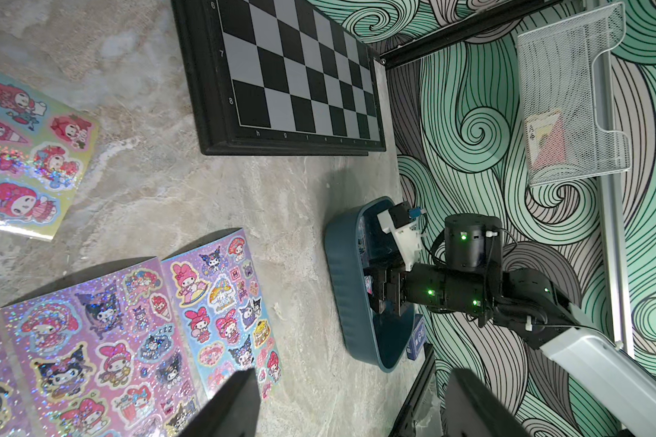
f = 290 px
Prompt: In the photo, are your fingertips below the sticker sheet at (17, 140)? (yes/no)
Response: yes

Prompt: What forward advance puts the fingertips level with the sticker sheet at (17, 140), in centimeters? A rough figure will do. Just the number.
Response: 12

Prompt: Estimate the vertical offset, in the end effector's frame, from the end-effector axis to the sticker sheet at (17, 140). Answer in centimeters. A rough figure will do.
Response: up by 5

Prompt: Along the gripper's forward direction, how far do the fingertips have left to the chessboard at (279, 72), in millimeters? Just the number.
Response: 300

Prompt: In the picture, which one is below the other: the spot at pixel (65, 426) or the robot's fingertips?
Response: the spot at pixel (65, 426)

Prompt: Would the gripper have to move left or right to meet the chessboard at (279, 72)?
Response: left

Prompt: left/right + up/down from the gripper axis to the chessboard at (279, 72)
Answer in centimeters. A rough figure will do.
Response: left by 8, then up by 7

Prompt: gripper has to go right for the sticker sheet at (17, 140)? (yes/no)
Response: no

